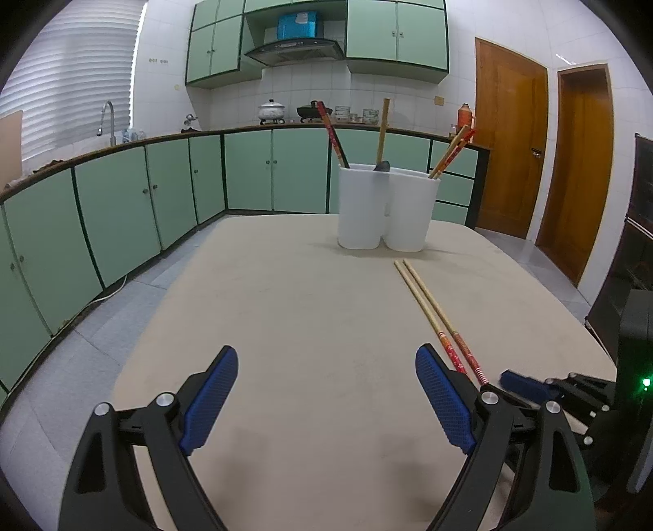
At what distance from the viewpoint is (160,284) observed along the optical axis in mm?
1134

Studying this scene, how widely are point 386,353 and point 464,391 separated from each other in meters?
0.136

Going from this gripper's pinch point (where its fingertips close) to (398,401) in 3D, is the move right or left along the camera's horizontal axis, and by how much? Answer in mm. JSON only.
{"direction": "right", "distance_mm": 54}

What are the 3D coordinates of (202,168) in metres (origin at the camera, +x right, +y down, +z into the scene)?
(-0.947, -0.834, 1.618)

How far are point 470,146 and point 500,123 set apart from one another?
2.640ft

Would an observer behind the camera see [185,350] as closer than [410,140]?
Yes

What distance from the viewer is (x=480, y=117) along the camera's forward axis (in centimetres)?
161.7

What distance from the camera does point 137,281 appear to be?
1143 mm

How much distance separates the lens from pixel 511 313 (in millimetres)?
252

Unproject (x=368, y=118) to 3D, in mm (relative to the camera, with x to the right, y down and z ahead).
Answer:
(314, -1183, 1568)

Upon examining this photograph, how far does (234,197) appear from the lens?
6.660 ft

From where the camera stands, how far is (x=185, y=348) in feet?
0.641

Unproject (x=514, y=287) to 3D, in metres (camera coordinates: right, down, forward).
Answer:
(0.289, 0.015, 0.304)

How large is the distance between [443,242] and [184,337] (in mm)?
436

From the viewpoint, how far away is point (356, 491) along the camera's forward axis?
4.22 inches

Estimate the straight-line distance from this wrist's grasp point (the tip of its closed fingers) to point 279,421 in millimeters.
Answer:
73

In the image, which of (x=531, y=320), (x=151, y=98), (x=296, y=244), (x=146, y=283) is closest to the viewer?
(x=531, y=320)

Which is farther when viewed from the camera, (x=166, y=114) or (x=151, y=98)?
(x=166, y=114)

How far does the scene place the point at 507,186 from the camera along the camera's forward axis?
6.172ft

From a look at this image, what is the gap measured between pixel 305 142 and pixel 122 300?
5.254 ft

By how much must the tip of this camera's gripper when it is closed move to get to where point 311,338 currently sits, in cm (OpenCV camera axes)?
(-1.3, 1.9, 9.0)

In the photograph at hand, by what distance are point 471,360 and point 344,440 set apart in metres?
0.135

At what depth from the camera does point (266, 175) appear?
73.51 inches

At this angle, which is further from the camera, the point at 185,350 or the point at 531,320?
the point at 531,320

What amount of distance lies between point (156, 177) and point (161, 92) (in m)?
1.105

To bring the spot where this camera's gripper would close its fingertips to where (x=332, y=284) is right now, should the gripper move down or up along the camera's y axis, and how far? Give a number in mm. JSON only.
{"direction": "up", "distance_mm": 27}

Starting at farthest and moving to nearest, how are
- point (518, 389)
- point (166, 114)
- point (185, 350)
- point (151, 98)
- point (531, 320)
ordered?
point (166, 114), point (151, 98), point (531, 320), point (185, 350), point (518, 389)
